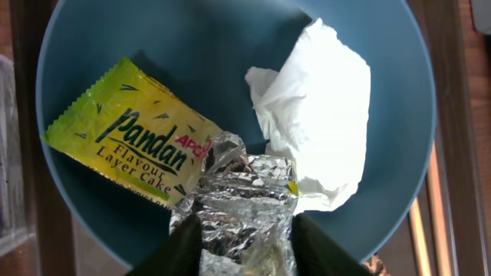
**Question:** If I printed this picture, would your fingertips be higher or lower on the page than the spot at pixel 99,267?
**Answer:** In the picture, the fingertips appear higher than the spot at pixel 99,267.

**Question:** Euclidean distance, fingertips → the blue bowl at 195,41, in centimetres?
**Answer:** About 12.2 centimetres straight-line.

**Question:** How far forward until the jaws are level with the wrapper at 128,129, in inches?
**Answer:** 1.6 inches from the fingertips.

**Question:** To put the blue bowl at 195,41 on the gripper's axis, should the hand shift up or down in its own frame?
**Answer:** It's up in the gripper's frame.

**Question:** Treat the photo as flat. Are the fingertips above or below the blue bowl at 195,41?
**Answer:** In the photo, the fingertips are below the blue bowl at 195,41.

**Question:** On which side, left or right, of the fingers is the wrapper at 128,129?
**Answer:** Left, judging by the image.

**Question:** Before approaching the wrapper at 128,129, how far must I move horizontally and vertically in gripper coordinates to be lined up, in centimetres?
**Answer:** You'd move 5.8 centimetres left and 2.2 centimetres up.

